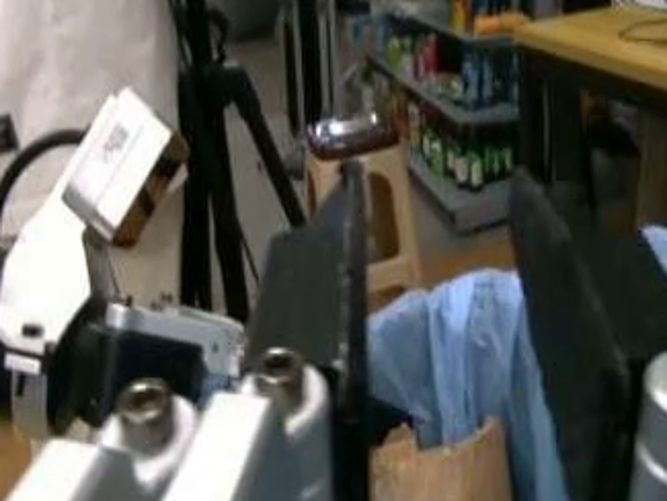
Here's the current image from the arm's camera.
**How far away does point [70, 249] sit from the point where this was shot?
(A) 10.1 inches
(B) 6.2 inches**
A

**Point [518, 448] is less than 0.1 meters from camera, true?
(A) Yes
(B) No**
B

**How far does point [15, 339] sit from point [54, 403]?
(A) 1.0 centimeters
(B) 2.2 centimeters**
B

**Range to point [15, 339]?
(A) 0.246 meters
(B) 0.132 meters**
A

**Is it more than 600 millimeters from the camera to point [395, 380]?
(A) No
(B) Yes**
A

